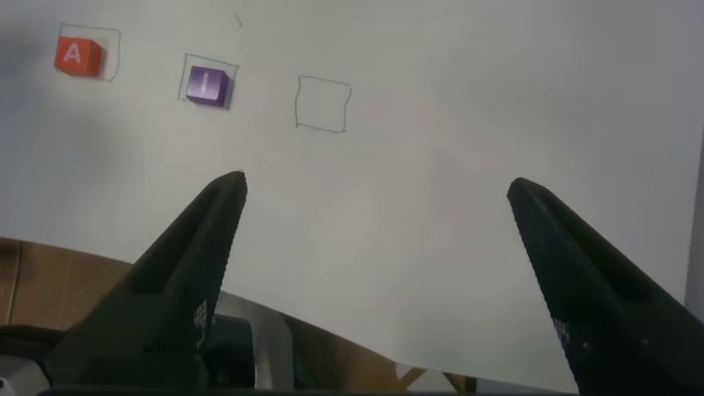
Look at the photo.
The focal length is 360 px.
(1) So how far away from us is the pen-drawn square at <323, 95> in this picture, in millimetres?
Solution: I'd estimate 337 millimetres.
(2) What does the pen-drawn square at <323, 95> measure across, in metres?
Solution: About 0.047 metres.
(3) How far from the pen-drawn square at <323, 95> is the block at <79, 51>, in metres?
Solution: Estimated: 0.224 metres.
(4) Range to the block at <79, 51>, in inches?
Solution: I'd estimate 12.6 inches.
